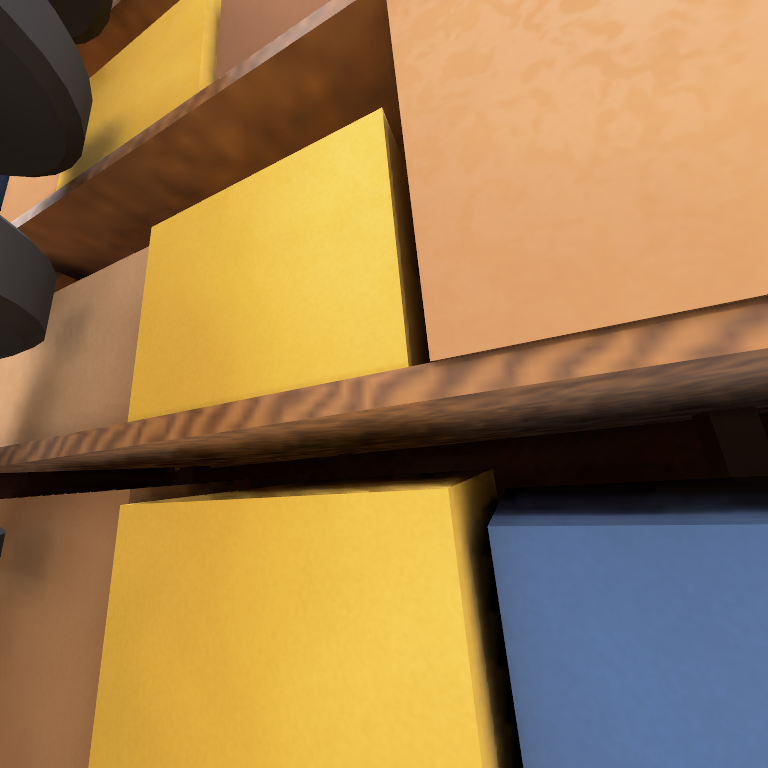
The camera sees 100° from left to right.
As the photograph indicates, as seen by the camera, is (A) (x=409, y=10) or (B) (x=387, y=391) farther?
(A) (x=409, y=10)

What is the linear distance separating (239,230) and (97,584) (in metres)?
0.473

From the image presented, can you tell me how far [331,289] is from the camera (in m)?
0.314

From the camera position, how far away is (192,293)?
0.399 meters

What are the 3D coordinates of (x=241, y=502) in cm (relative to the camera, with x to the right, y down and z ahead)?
(-13.9, 11.6, 31.2)

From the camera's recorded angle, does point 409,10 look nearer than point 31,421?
Yes

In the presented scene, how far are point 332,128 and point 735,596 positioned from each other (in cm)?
71.4

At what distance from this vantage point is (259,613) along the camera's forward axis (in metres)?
0.280

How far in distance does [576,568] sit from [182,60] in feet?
3.013

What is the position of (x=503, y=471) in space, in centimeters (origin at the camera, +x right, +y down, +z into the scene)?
(32.0, 23.4, 85.5)

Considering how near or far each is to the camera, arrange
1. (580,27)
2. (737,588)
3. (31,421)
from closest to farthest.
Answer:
(737,588) < (580,27) < (31,421)

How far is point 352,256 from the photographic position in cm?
31.2

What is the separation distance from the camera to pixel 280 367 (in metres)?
0.319

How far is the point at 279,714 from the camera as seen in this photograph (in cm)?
25.5

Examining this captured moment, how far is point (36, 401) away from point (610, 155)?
85.6cm

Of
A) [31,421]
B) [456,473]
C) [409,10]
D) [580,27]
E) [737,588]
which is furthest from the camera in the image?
[31,421]

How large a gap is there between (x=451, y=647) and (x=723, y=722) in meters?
0.160

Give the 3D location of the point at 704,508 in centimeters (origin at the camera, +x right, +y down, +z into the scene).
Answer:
(26.2, 10.2, 26.1)

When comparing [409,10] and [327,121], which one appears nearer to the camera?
[409,10]

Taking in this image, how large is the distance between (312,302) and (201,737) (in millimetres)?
400

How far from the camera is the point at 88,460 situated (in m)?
0.519

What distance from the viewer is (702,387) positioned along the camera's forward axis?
0.293m

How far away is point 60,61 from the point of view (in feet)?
1.544
